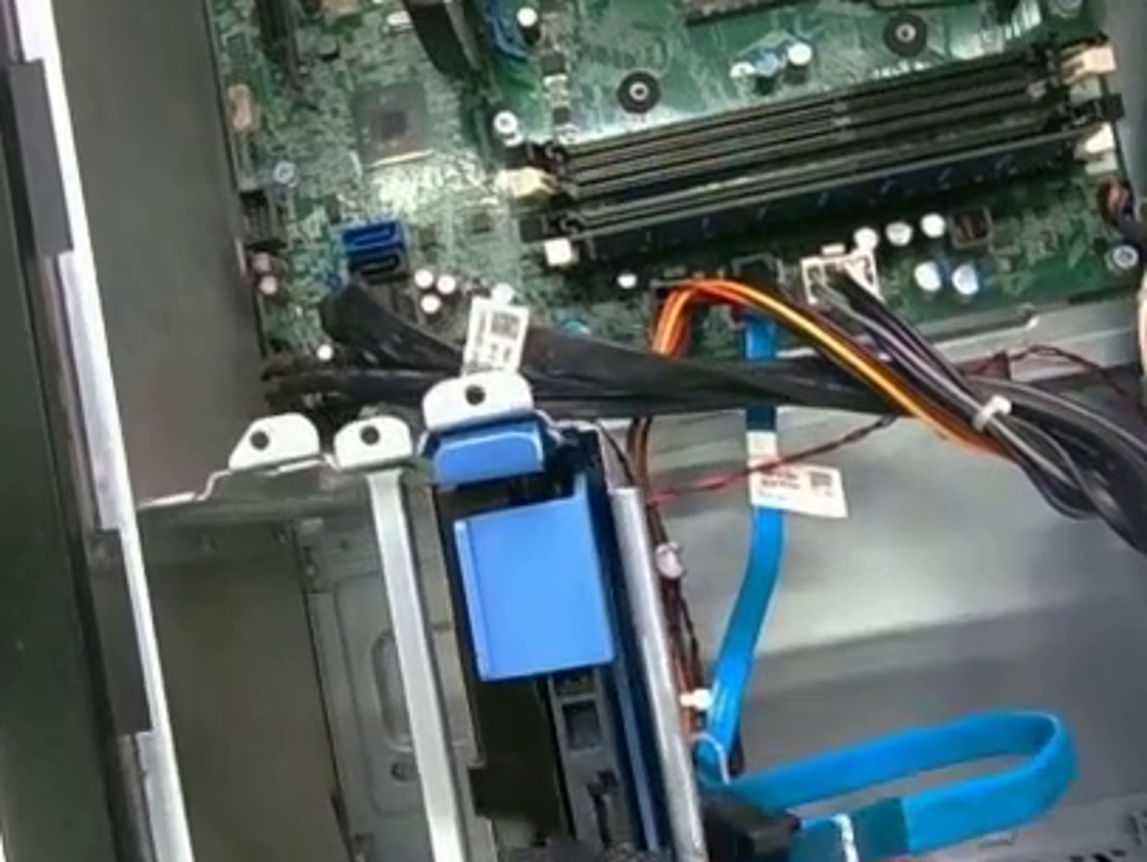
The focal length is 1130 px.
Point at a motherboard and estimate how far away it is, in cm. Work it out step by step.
Location: (566, 46)
Opposite edges: (220, 69), (1098, 30)
Span in the image = sqrt((1098 - 220)^2 + (69 - 30)^2) = 879 px
Actual span: about 24.9 cm
Depth = focal length * actual span / span in the image = 1130 * 24.9 / 879 = 32.0 cm
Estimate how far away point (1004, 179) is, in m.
0.30
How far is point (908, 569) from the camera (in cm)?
32.3
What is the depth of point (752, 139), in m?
0.31
